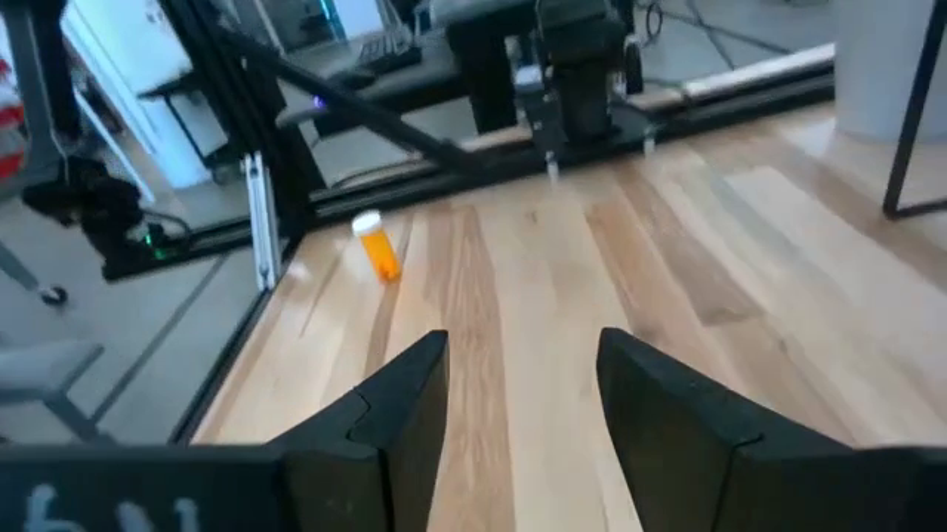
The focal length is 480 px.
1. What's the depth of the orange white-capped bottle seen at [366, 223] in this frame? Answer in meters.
0.420 meters.
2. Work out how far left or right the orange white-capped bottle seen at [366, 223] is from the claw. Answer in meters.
Left: 0.110 meters.
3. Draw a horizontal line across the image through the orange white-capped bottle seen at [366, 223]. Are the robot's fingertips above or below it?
Below.
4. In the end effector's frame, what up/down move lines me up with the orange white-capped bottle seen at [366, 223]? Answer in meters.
Down: 0.055 meters.
